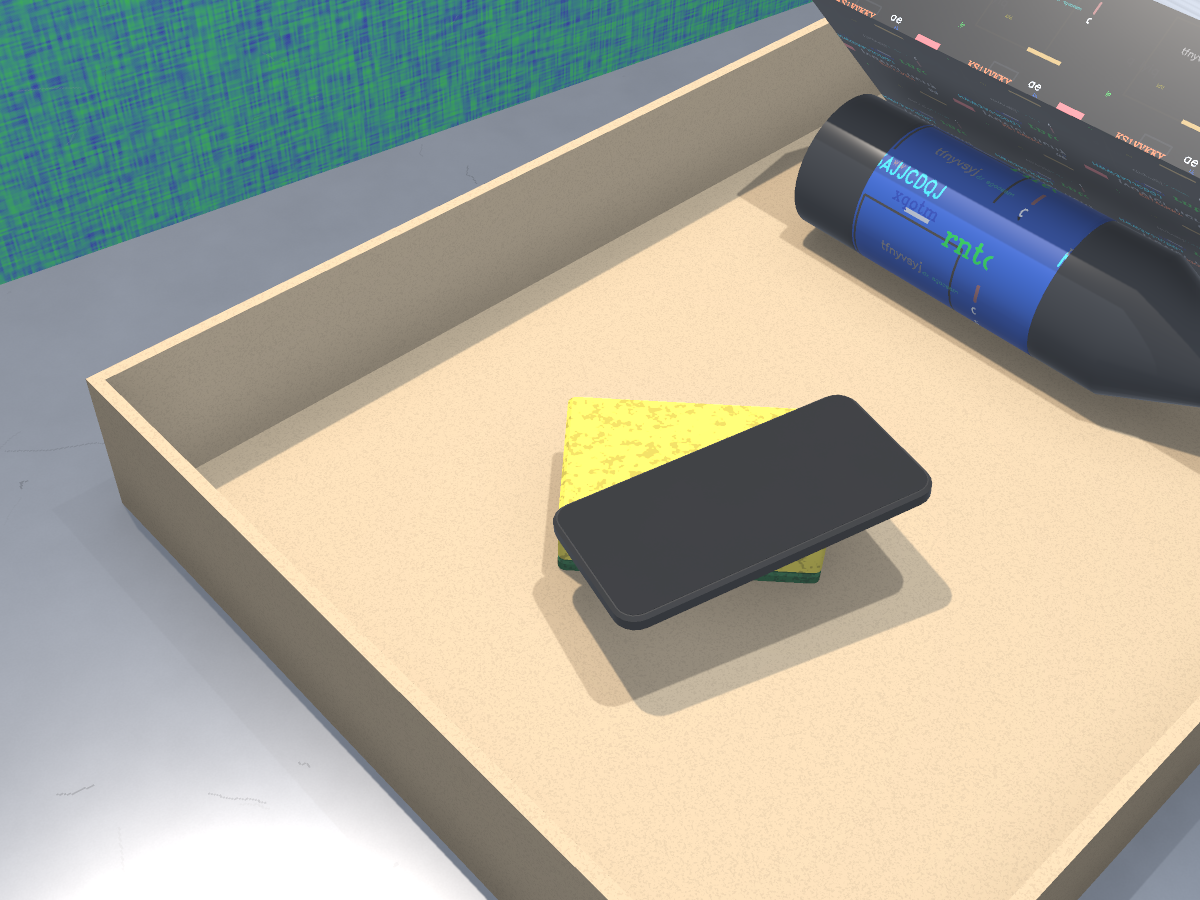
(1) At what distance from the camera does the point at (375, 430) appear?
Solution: 67.9 centimetres from the camera.
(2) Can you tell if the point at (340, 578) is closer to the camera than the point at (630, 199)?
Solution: yes
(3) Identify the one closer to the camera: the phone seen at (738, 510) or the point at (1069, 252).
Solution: The phone seen at (738, 510).
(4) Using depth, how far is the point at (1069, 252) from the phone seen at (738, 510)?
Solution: Approximately 22.4 centimetres.
